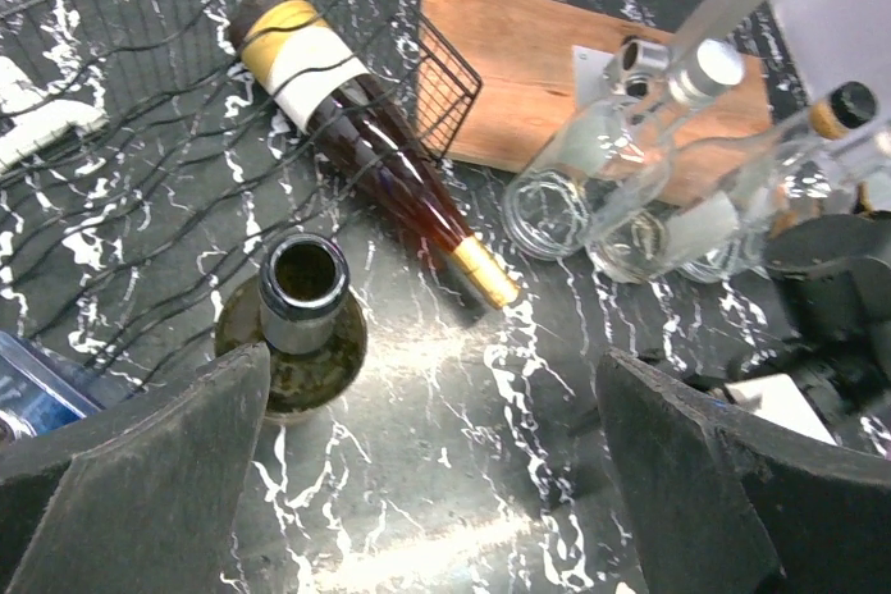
relative to the gold cap at <474, 260>, is the gold foil at <292, 14> left or right in the picture?
Left.
Right or left — which way should the gripper go to line up with the amber bottle at <296, 55>?
Left.
in the photo, does the amber bottle at <296, 55> have to go down or up to get to the gold cap at <474, 260>?
Down.
Does the gold cap at <474, 260> need to move down or up in the image so that it reaches the gold foil at <292, 14>?
Up.
